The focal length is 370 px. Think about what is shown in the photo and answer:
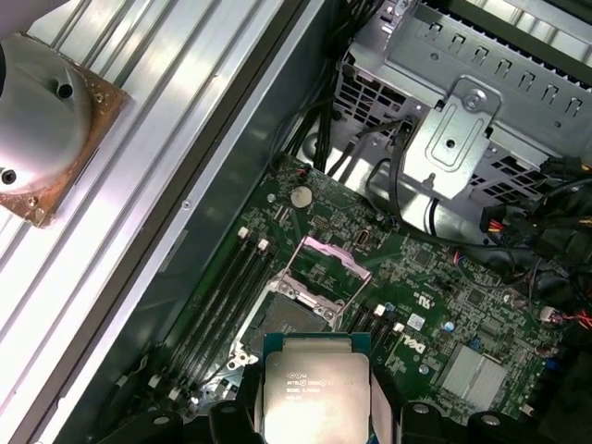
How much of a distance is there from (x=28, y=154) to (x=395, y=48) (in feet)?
1.029

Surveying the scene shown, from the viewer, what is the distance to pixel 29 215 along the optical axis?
34.8 cm

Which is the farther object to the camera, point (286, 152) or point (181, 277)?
point (286, 152)

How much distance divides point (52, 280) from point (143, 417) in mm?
321

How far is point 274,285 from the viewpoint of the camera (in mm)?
328

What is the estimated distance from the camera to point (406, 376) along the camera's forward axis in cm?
32.2

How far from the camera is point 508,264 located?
0.345m

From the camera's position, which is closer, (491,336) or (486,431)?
(486,431)

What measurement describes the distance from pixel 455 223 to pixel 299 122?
0.179m

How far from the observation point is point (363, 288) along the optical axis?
1.080 ft

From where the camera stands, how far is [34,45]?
0.333 meters

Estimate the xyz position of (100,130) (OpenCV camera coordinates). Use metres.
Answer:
(-0.192, -0.093, 0.356)

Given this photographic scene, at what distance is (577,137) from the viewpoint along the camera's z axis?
0.255 m

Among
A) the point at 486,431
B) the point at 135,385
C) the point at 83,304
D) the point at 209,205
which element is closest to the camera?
the point at 486,431

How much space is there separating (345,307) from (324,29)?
0.225 m

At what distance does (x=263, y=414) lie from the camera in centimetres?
14.4

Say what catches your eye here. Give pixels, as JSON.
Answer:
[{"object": "cpu cover", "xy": [344, 259]}]

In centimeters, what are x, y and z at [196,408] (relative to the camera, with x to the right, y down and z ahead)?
(-8.7, 15.9, 31.8)
